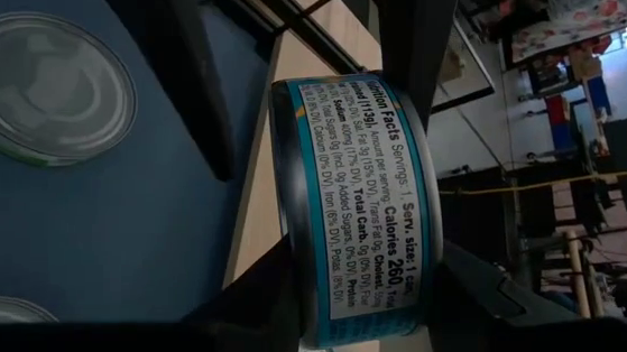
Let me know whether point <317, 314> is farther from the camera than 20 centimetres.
no
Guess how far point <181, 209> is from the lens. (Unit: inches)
11.5 inches
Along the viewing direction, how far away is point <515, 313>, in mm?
60 millimetres
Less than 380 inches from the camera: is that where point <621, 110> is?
yes
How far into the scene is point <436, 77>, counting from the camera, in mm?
100 millimetres
